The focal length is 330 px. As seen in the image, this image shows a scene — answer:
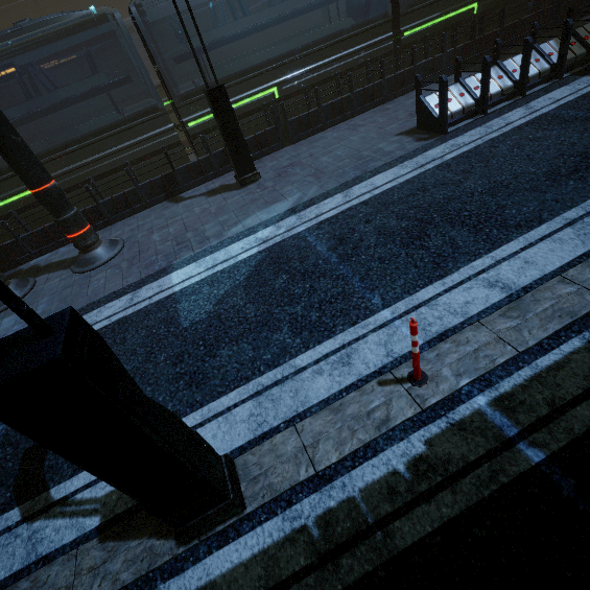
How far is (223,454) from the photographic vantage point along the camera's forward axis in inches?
137

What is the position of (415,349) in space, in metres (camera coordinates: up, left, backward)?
(-0.53, -1.19, -3.40)

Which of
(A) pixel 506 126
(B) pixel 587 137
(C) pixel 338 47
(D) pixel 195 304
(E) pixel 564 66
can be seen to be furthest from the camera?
(C) pixel 338 47

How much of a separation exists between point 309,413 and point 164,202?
8653 millimetres

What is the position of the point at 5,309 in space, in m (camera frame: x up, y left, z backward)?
(-0.33, 6.89, -7.75)

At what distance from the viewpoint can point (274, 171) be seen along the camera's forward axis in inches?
372

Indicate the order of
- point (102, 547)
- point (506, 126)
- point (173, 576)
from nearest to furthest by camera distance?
1. point (173, 576)
2. point (102, 547)
3. point (506, 126)

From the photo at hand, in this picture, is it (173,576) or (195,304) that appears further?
(195,304)

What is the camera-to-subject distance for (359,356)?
4.22 metres

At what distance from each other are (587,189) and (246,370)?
19.4ft

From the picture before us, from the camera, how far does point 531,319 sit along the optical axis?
3.95 metres

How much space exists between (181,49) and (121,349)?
16121 millimetres

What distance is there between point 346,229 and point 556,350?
12.2ft

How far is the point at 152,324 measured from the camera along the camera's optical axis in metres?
5.83

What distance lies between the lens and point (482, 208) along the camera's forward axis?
223 inches

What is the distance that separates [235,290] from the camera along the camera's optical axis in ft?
19.3

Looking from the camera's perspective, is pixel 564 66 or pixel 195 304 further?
pixel 564 66

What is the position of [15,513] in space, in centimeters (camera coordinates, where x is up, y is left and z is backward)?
(-255, 328, -394)

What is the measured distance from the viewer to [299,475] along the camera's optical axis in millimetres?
3394

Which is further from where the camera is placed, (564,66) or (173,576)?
(564,66)

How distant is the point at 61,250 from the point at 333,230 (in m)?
8.28

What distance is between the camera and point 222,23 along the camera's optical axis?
996cm

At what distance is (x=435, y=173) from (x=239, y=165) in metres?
4.93
